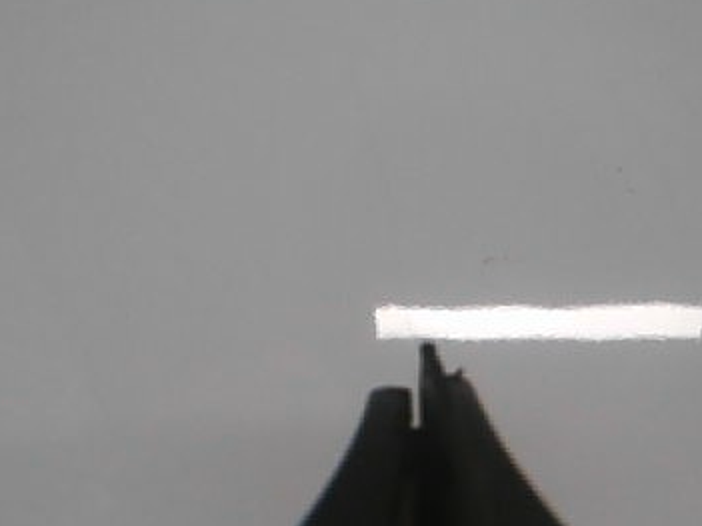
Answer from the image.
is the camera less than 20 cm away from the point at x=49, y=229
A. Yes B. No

B. No

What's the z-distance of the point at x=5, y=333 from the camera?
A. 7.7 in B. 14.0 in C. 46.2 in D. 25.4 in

B. 14.0 in

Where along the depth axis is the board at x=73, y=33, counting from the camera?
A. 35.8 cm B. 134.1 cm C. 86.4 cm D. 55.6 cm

A. 35.8 cm

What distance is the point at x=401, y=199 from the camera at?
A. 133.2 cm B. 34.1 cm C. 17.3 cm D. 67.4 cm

B. 34.1 cm

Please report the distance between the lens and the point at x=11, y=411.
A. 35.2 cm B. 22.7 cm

A. 35.2 cm

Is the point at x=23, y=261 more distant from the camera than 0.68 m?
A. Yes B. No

B. No

